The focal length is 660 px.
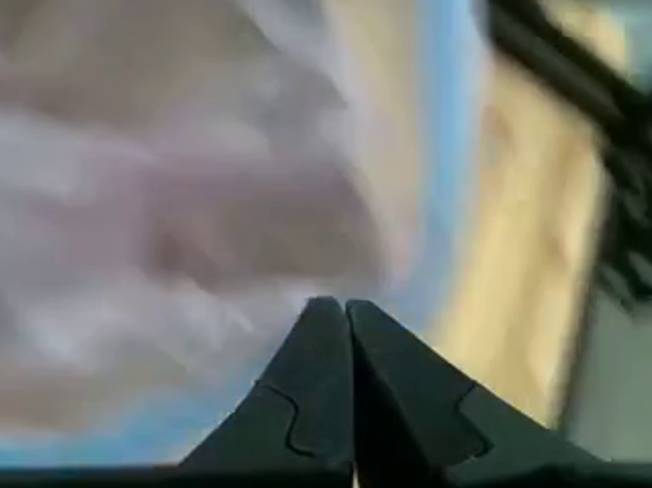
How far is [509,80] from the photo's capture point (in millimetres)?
653

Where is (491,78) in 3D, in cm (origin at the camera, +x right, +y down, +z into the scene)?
(15.9, -16.0, 64.2)

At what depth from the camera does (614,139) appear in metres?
0.680

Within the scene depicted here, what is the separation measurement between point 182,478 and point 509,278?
550mm

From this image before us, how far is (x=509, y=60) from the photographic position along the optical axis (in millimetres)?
665

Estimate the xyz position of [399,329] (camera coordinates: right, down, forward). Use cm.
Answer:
(1.0, 1.2, 9.1)

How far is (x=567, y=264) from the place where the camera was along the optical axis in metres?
0.597

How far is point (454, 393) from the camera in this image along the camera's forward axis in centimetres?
7.2

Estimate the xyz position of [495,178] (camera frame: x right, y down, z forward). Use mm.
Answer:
(149, -59, 595)

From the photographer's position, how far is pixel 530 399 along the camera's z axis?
0.525 m

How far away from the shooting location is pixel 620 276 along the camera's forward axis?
0.794 meters

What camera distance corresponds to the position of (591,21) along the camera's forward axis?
0.684m

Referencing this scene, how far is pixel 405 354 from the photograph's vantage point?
83 mm
